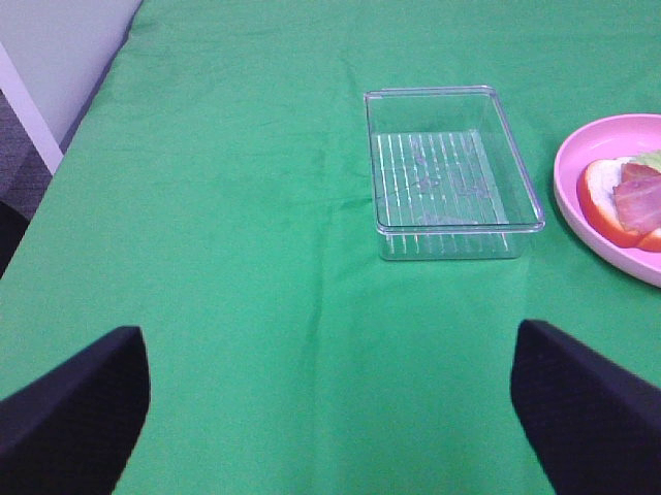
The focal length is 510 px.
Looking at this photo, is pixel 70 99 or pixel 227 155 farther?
pixel 70 99

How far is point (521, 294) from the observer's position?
1.371 ft

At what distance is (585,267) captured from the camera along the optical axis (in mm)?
434

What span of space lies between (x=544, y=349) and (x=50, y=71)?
1.982ft

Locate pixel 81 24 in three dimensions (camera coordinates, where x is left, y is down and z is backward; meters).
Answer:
(0.295, -0.240, -0.613)

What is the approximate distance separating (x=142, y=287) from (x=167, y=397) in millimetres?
104

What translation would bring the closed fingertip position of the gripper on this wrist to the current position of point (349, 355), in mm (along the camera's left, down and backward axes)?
(-16, 67, -265)

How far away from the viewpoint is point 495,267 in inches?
17.14

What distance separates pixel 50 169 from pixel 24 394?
23.95 inches

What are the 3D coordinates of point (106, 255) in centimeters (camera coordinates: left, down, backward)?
(19.6, 2.7, -45.3)

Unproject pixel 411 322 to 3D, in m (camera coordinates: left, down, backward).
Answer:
(-0.066, 0.077, -0.403)

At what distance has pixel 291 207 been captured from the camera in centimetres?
48.5

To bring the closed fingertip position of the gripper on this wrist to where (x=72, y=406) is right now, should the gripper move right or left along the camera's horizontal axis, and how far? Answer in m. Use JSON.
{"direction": "left", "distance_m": 0.044}

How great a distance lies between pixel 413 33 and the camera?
68.9cm

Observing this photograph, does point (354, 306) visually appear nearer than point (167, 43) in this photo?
Yes

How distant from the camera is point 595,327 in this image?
1.303 ft

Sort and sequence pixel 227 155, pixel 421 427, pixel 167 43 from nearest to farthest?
pixel 421 427 < pixel 227 155 < pixel 167 43

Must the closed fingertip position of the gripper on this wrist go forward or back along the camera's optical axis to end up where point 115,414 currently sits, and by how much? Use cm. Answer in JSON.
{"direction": "back", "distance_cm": 1.8}

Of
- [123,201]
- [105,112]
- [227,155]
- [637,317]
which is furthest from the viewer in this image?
[105,112]

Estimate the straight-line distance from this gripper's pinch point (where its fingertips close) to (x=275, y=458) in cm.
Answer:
25.4

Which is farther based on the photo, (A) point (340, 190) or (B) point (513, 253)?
(A) point (340, 190)

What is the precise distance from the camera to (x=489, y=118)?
1.707 ft

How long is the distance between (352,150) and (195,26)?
0.34 meters

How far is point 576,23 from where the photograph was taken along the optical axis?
0.70 meters

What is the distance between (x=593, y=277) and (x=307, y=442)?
10.57 inches

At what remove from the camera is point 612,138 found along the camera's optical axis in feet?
1.69

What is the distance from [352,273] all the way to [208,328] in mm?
126
